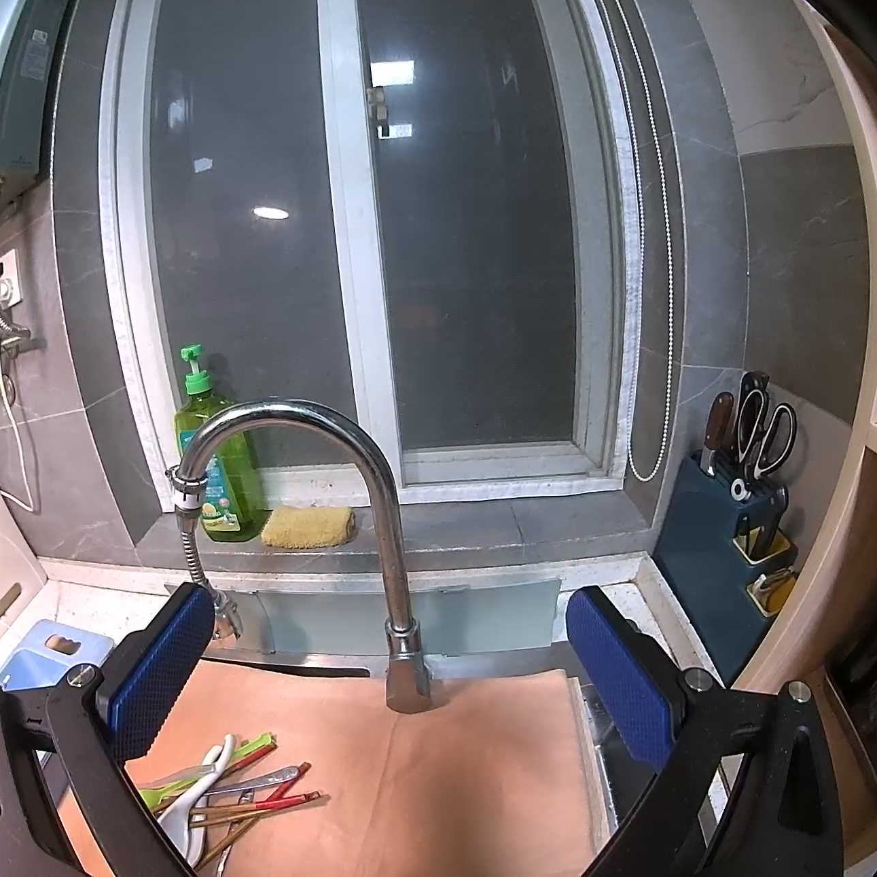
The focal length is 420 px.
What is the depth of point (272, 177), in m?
0.461
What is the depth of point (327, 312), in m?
0.546
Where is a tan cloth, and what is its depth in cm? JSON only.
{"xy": [475, 786], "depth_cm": 28.8}
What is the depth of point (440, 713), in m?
0.369
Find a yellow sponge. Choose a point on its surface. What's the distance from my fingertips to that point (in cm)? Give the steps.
Where the fingertips would meet: at (392, 581), depth ≈ 12.9 cm
Yellow sponge: at (320, 526), depth ≈ 57.6 cm
Forward = object depth - fingertip depth = 57.6 - 12.9 = 44.7 cm
Right of the fingertips ≈ -9.7 cm
Down from the fingertips ≈ 4.8 cm
Straight-line distance = √(forward² + right² + down²) = √(44.7² + (-9.7)² + 4.8²) = 46.0 cm
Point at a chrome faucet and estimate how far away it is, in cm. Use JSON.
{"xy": [407, 672], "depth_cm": 33.5}
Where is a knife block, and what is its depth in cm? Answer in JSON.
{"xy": [709, 571], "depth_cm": 38.0}
